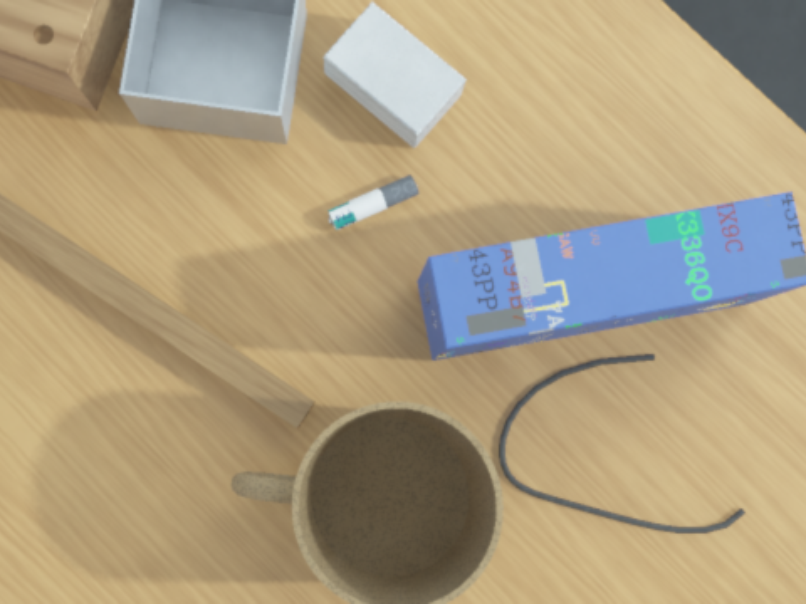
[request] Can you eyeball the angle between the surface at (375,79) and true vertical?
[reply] approximately 90°
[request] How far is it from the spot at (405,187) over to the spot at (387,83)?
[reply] approximately 5.0 centimeters
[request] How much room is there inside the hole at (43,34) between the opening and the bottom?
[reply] approximately 0.5 centimeters
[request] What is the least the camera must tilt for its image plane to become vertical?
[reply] approximately 83°
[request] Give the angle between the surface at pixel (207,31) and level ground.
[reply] approximately 0°
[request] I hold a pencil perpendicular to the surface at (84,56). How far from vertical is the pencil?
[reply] approximately 90°
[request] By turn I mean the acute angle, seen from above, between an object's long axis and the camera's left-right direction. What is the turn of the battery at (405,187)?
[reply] approximately 24°
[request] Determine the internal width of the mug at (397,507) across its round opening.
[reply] approximately 8.0 centimeters
